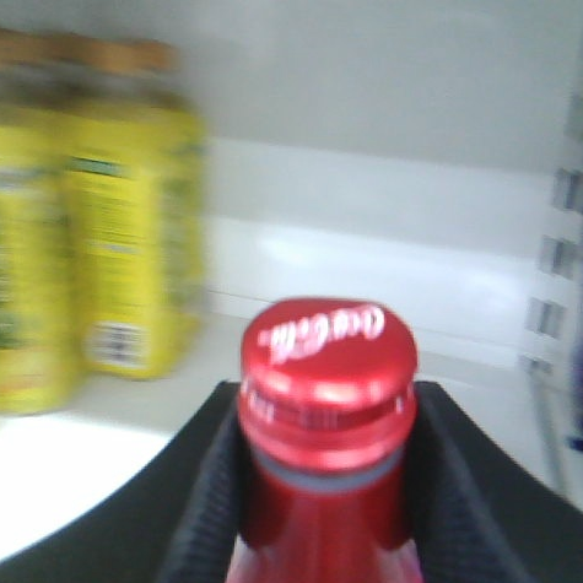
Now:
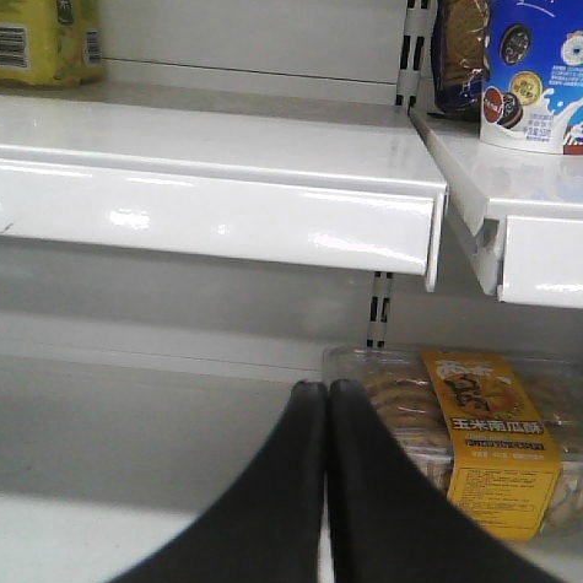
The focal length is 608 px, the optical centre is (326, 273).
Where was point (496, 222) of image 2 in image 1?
out of view
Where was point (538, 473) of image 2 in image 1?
out of view
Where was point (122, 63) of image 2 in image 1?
[231, 298]
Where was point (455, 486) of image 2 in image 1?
out of view
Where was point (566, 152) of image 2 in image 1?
out of view
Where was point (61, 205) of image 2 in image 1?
out of view
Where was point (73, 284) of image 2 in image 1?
hidden
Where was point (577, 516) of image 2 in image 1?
out of view
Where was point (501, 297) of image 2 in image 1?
out of view
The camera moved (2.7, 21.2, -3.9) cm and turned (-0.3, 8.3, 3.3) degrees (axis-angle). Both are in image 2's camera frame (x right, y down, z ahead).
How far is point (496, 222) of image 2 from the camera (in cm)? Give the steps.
In image 1: out of view, so can't triangulate
Depth ≈ 20.7 cm
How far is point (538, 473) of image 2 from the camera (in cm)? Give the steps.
In image 1: out of view, so can't triangulate
Depth ≈ 41.1 cm
